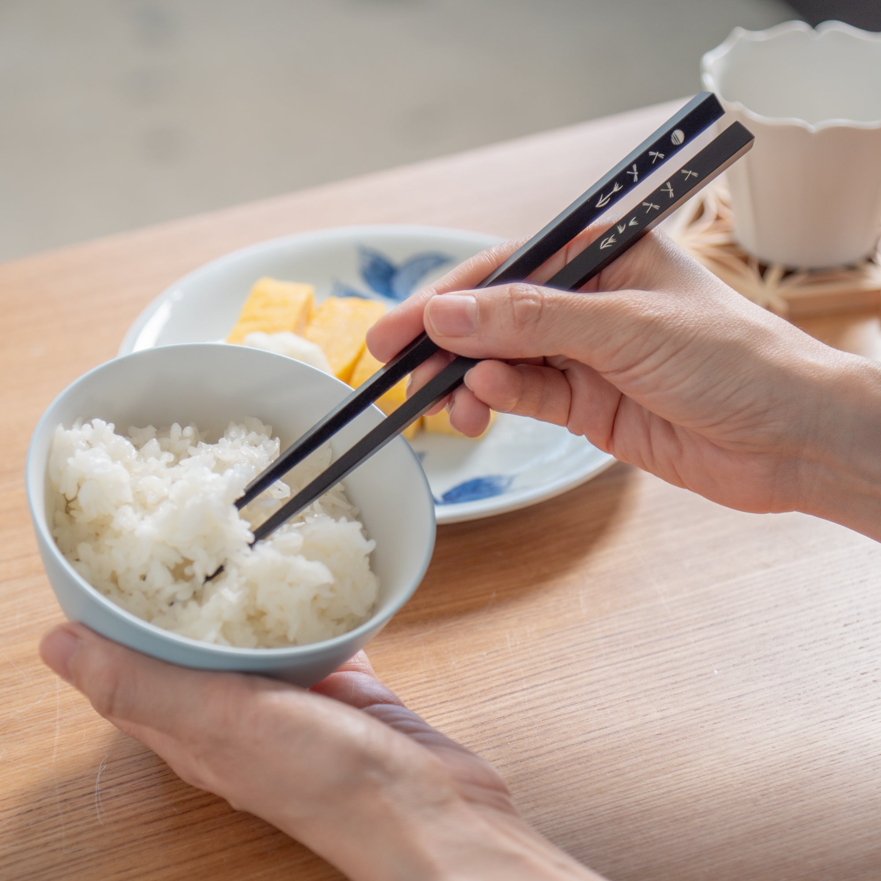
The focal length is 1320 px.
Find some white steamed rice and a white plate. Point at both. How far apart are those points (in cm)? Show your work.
White steamed rice: at (200, 529), depth: about 36.8 cm
White plate: at (386, 278), depth: about 59.6 cm
Gap in the image plane: about 10.7 cm
Depth gap = 59.6 - 36.8 = 22.8 cm
Straight-line distance = sqrt(gap in the image plane^2 + depth gap^2) = sqrt(10.7^2 + 22.8^2) = 25.2 cm
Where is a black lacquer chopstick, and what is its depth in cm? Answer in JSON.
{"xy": [564, 281], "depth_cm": 41.6}
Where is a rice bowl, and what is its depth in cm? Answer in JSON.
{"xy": [212, 409], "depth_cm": 41.1}
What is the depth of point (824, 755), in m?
0.407
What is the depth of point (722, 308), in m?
0.423
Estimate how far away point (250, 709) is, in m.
0.346
